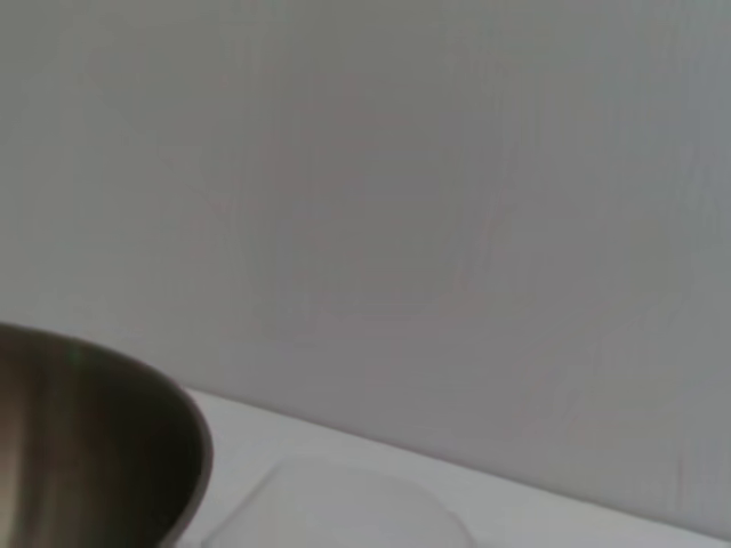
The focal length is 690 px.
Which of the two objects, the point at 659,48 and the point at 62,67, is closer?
the point at 659,48

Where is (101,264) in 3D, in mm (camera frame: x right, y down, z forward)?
(-181, -8, 462)

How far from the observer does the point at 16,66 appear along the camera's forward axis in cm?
44.3

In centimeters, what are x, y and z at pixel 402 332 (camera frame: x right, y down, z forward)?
(1.7, 3.3, 39.7)

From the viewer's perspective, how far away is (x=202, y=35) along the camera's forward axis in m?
0.391

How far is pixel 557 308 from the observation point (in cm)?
36.1

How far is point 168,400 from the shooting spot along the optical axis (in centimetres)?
22.0

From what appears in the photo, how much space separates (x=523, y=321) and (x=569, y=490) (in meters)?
0.099

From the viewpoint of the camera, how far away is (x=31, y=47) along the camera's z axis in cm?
43.5

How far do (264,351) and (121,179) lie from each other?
0.140 metres

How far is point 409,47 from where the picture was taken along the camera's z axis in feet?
1.154

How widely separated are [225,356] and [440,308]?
0.491ft

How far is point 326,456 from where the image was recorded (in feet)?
1.285

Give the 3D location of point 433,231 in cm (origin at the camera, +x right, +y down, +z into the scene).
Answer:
(3.3, -2.4, 37.4)

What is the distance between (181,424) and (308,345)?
0.695 feet

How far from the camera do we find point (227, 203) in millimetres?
415

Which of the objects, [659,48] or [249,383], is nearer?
[659,48]

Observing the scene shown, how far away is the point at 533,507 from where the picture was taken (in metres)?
0.365

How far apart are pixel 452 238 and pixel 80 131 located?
247 millimetres

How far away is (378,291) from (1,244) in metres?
0.281
